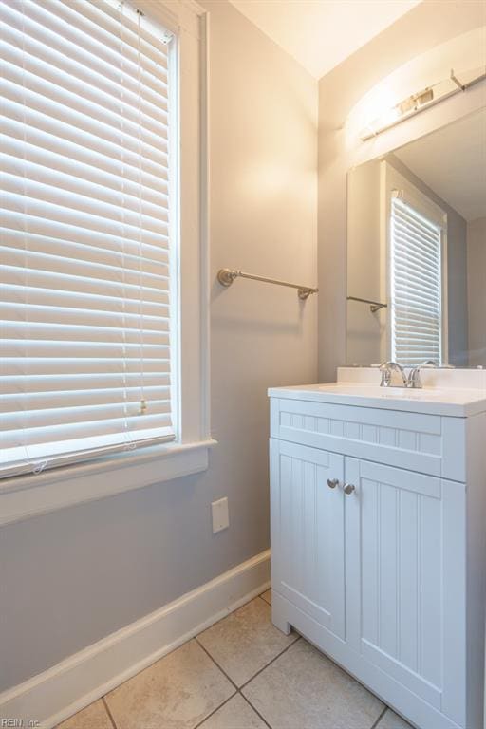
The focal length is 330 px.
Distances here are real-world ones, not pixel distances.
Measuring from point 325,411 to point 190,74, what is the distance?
3.74 feet

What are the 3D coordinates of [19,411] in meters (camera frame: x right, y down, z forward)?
(-0.53, 0.11, 0.78)

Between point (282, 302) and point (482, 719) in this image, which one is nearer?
point (482, 719)

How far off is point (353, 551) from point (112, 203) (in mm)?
1148

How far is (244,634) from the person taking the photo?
110 cm

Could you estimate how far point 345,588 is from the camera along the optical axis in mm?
896

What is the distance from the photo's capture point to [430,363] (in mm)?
1161

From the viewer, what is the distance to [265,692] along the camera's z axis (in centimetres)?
90

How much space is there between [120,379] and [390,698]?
1.07 meters

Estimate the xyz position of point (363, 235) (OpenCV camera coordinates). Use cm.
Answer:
(51, -55, 140)

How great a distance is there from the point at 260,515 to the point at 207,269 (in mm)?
981

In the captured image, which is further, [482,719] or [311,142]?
[311,142]

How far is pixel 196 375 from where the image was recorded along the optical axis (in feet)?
3.61

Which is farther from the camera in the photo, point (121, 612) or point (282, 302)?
point (282, 302)

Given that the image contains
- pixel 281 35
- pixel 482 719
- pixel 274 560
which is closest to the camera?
pixel 482 719

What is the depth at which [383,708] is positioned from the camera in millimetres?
858

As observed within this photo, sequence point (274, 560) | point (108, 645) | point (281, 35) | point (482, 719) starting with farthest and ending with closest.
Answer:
point (281, 35) > point (274, 560) > point (108, 645) > point (482, 719)

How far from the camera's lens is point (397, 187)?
128 cm

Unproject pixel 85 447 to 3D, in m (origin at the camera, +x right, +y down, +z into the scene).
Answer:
(-0.42, 0.22, 0.88)

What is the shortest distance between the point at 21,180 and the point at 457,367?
1.35 metres

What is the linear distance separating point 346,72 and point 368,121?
0.30 metres

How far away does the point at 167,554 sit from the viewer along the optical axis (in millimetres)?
1057

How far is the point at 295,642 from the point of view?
1.07 metres
